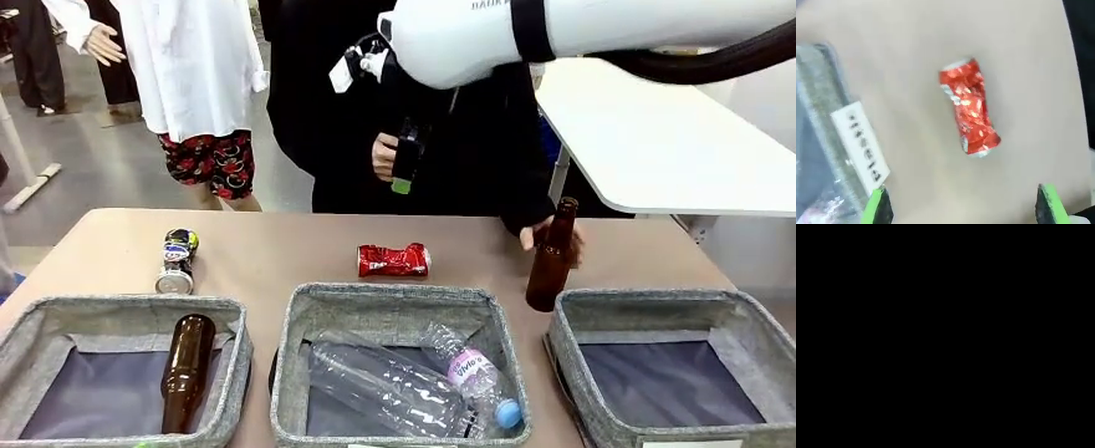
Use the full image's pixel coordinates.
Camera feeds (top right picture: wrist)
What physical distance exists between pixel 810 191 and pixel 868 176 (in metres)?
0.124

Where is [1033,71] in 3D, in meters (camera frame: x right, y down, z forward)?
(0.129, -0.060, 0.383)

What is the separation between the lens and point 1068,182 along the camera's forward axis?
42.2 cm

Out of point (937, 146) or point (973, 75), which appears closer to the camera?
point (973, 75)

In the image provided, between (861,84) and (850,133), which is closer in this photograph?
(850,133)

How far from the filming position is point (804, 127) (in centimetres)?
34.8

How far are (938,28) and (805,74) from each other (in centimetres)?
18.6

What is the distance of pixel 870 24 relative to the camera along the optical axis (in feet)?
1.129

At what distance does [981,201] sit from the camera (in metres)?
0.405

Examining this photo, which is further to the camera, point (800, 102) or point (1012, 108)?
point (1012, 108)

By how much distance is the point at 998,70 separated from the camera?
37.6 centimetres

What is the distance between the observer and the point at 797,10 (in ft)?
1.068

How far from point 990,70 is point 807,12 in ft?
0.893

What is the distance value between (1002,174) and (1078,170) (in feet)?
0.469

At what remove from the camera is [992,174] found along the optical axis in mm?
400

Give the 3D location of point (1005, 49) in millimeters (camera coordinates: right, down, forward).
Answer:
(84, -89, 373)

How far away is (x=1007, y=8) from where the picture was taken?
1.191 feet
